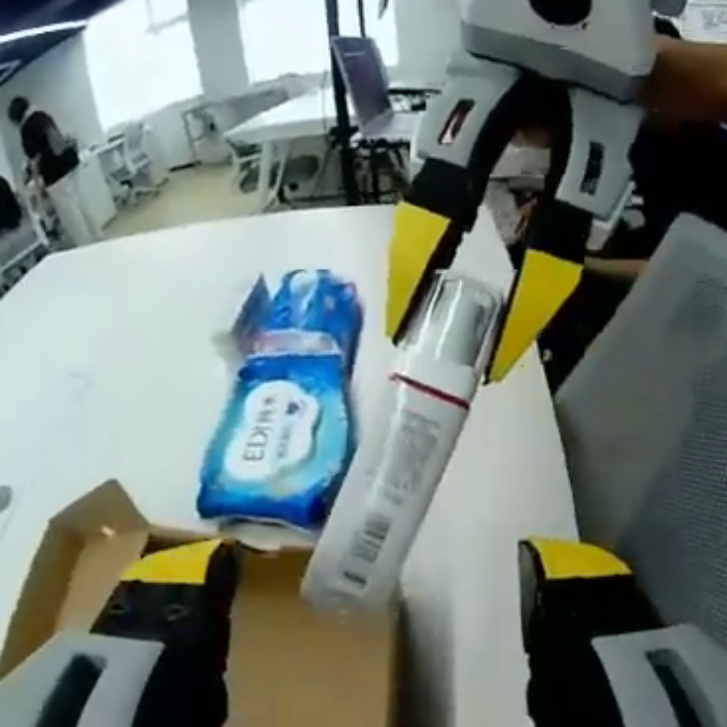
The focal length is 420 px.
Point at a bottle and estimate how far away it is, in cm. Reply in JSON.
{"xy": [448, 343], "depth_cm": 12.9}
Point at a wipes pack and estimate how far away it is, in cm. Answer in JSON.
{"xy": [280, 448], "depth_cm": 32.7}
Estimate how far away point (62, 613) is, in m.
0.226
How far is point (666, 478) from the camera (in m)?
0.231
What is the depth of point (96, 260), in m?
0.783
